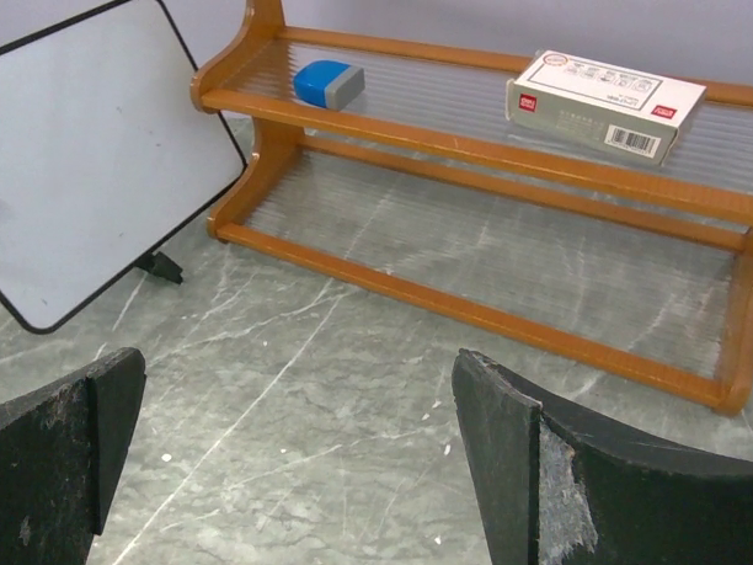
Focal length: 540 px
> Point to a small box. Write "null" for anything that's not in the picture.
(605, 105)
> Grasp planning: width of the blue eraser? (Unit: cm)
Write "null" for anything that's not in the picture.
6.0
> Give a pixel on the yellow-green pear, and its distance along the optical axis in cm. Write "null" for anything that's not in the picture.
null
